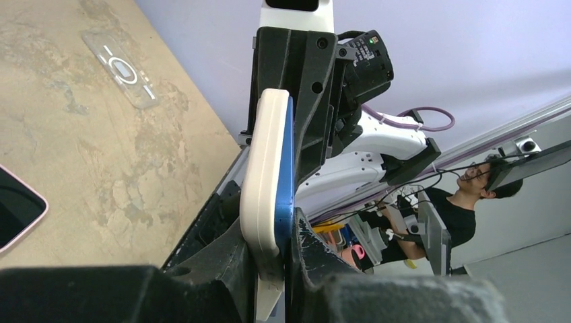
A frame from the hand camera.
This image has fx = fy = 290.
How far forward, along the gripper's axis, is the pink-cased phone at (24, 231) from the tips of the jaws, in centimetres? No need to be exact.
6 cm forward.
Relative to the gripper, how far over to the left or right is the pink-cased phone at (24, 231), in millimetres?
Looks like 257 mm to the left.
